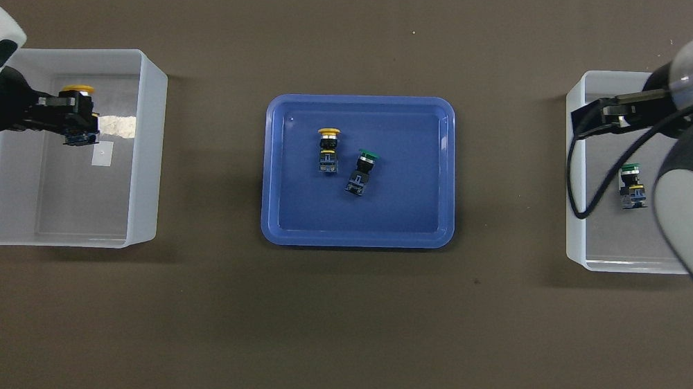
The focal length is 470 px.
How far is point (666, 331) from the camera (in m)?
0.819
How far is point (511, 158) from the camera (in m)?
0.852
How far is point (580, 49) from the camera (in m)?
0.881
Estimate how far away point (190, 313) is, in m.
0.817
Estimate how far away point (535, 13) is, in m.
0.885
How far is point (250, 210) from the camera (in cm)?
84.9
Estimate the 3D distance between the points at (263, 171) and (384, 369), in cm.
40.5
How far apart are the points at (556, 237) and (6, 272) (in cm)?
97.7
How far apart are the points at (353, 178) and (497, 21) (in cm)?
39.6
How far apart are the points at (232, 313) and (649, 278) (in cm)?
73.6
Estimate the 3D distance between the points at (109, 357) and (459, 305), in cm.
60.9
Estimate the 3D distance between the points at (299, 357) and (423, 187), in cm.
36.5
